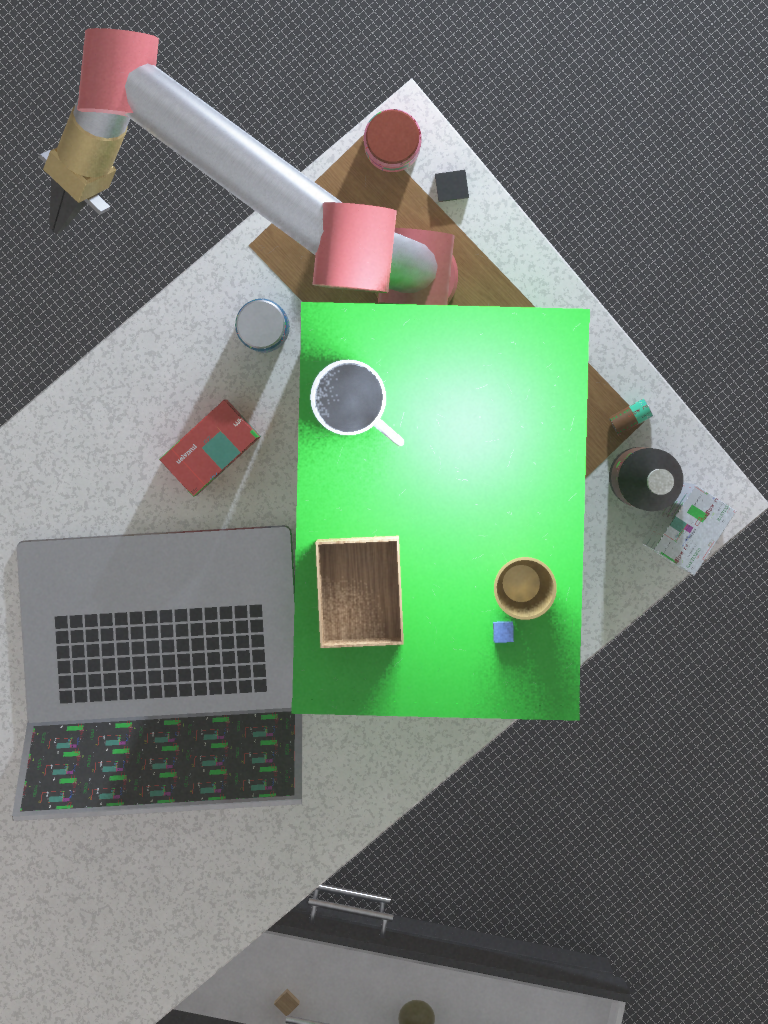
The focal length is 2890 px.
In camera coordinates, the spot at pixel column 191, row 384 has a depth of 3.67 m.
The vector from the box at column 210, row 447 to the mug at column 350, row 399 has a length of 0.51 m.
From where the picture was taken, the box at column 210, row 447 is about 3.60 m away.
Of the battery at column 630, row 416 and the mug at column 350, row 399, the camera is closer to the mug.
The real-world distance between the battery at column 630, row 416 and the spot at pixel column 230, row 844 is approximately 0.74 m.
Seen from the camera, the spot at pixel column 546, row 352 lies at a depth of 3.12 m.
